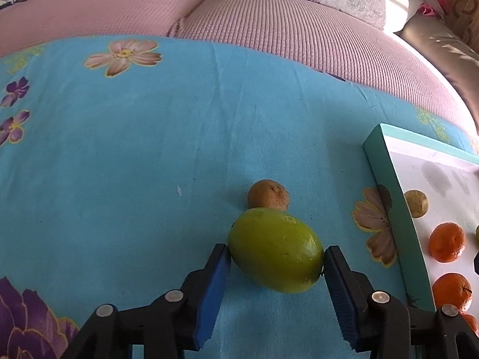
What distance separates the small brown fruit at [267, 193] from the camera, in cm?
14.3 cm.
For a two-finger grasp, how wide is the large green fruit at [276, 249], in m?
0.048 m.
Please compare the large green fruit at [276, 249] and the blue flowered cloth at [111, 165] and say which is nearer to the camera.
The large green fruit.
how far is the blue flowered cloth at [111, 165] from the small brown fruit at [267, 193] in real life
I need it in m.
0.107 m.
